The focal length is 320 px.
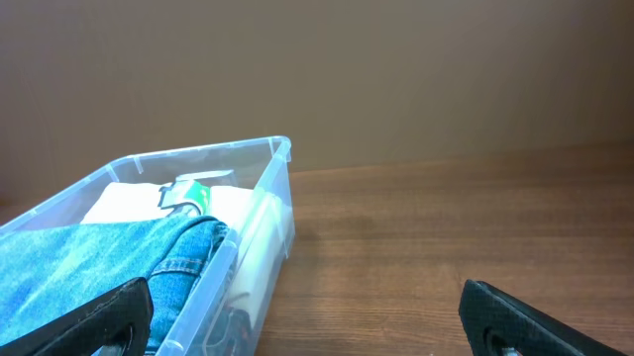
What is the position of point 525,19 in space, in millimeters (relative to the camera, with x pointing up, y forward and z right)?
(234, 472, 314)

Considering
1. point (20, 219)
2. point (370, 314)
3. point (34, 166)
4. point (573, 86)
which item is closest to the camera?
point (370, 314)

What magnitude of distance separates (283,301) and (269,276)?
3.1 cm

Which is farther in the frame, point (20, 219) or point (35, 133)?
point (35, 133)

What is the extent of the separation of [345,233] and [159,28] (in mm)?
469

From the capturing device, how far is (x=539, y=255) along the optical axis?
1.123 ft

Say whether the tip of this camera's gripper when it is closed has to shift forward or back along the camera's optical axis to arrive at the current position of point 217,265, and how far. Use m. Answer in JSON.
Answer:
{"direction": "forward", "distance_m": 0.118}

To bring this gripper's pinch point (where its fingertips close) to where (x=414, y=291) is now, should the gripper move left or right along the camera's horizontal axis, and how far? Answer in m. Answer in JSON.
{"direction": "right", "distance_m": 0.104}

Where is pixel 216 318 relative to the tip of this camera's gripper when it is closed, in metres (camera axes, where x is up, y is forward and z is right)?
(-0.061, 0.122, -0.066)

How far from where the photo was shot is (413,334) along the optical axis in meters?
0.285

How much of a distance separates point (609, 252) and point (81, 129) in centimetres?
89.2

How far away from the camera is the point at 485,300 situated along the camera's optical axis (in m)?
0.083

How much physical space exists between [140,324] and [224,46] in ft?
1.791

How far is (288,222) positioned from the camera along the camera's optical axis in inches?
16.72

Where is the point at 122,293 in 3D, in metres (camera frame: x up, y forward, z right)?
(-0.029, 0.080, -0.048)

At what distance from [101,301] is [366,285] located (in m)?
0.306

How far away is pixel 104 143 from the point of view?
2.263 feet

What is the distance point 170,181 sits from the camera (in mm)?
480

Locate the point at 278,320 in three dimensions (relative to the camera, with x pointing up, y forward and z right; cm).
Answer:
(-14.6, 32.5, -3.6)

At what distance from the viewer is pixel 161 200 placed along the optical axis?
382 millimetres

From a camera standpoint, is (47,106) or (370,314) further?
(47,106)

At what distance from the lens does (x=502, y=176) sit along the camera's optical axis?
502mm

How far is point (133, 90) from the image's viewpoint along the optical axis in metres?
0.618

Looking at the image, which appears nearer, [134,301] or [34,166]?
[134,301]

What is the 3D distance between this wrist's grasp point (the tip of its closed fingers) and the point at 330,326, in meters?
0.239

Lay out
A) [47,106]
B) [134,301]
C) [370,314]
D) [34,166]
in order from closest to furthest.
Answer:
[134,301]
[370,314]
[47,106]
[34,166]

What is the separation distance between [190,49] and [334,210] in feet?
1.234
